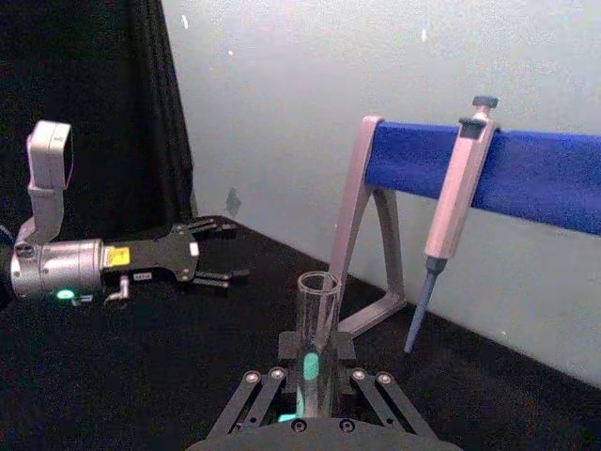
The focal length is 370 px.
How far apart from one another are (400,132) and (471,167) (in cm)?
9.8

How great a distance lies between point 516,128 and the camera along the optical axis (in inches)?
15.35

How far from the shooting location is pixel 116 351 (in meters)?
0.451

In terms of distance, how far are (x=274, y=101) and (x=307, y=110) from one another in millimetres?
89

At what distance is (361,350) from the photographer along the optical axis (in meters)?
0.450

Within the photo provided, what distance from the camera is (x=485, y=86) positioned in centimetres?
40.1

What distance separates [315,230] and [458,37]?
0.385 metres

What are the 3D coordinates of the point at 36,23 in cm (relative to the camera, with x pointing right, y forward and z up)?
(-53.8, 75.4, 41.5)

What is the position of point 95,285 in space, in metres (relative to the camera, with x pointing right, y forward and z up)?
(-0.204, 0.370, -0.060)

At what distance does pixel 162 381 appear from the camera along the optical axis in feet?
1.323

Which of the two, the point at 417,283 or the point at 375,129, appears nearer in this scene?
the point at 375,129

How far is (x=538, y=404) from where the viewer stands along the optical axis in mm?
369

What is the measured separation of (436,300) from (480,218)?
0.454ft

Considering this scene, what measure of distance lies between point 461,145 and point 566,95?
0.492ft

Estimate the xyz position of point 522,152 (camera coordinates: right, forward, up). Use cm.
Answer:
(17.7, 29.0, 5.8)

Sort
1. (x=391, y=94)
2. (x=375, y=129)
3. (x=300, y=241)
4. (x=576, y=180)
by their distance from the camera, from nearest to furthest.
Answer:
(x=576, y=180)
(x=375, y=129)
(x=391, y=94)
(x=300, y=241)

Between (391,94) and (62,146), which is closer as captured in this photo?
(62,146)

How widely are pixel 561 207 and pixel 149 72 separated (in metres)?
0.907

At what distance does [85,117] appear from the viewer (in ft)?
2.798

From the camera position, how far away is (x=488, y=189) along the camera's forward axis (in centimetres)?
30.8

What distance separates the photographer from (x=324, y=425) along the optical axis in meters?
0.100

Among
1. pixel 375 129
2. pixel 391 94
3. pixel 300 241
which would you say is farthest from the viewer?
pixel 300 241
